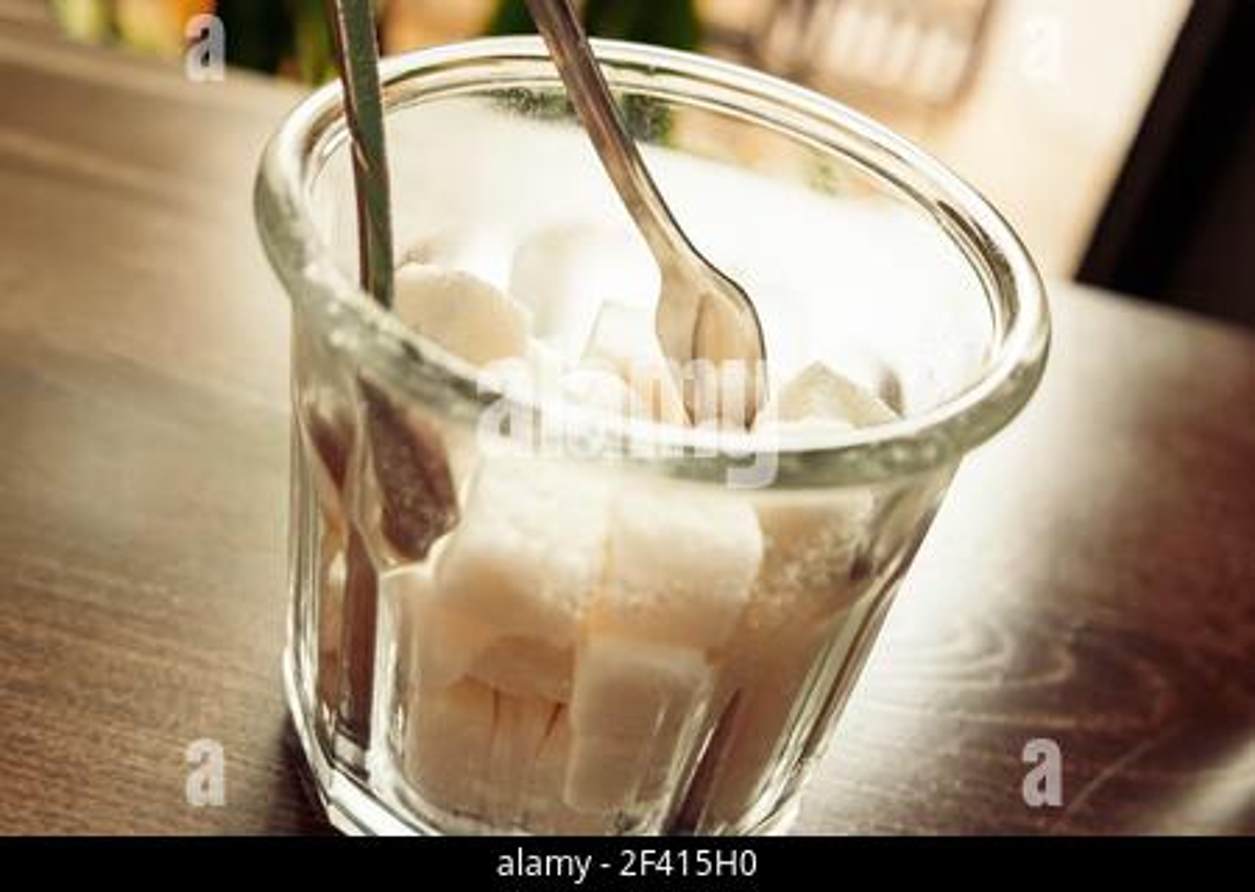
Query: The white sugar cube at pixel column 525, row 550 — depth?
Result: 236 millimetres
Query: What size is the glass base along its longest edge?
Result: 58 millimetres
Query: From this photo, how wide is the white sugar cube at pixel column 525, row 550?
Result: 18 millimetres
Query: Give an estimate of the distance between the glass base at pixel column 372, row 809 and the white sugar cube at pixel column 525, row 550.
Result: 54 millimetres
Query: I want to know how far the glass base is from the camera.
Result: 275 millimetres
